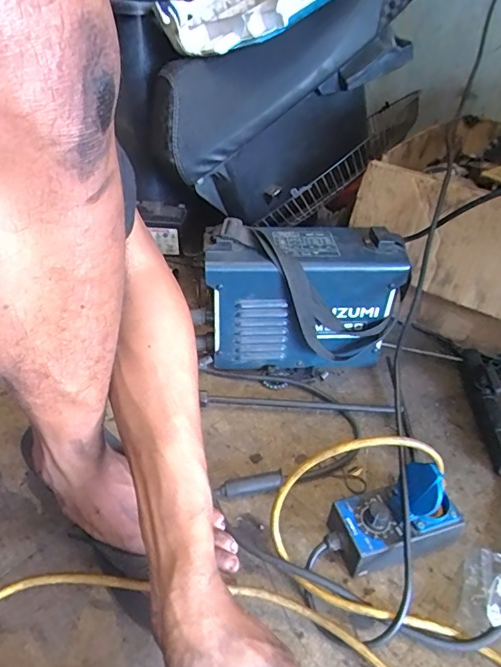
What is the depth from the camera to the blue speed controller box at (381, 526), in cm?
44.8
